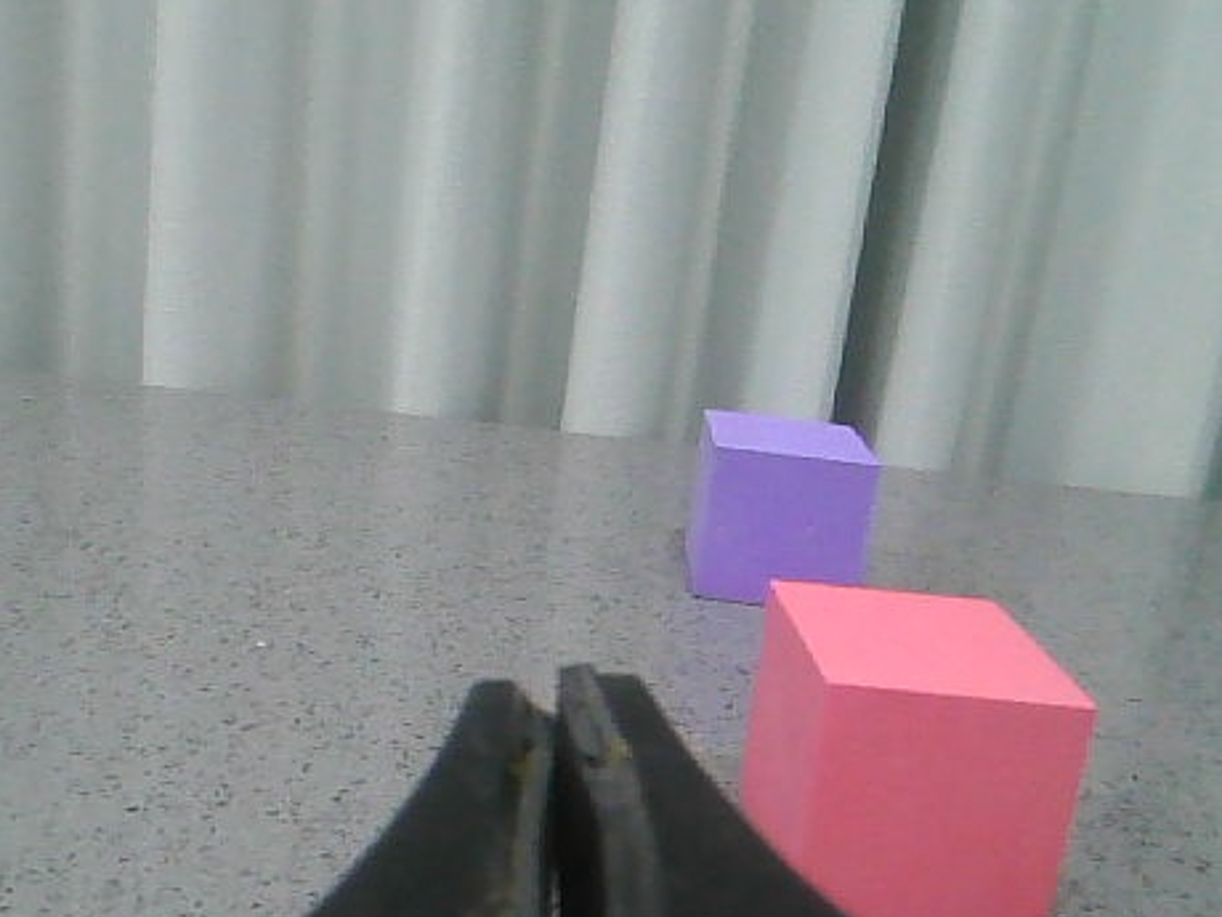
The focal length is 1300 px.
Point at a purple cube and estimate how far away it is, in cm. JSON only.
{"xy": [787, 493], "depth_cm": 47.9}
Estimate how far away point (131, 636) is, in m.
0.405
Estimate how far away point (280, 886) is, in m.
0.290
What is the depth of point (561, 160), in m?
0.717
